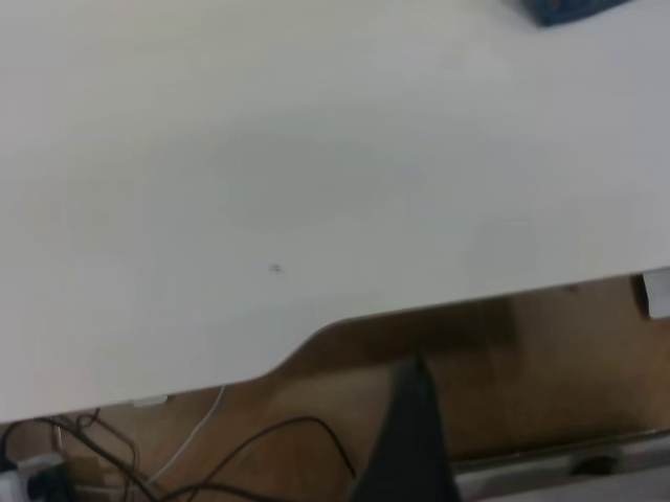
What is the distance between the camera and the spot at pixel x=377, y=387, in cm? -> 46.8 centimeters
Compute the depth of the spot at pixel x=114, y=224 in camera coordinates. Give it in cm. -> 38.5 centimeters
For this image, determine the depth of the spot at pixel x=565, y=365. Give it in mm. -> 474 millimeters
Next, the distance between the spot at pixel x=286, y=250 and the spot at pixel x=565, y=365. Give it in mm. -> 234 millimeters
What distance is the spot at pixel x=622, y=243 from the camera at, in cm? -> 38.8 centimeters
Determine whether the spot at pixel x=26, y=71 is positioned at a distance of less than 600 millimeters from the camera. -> yes
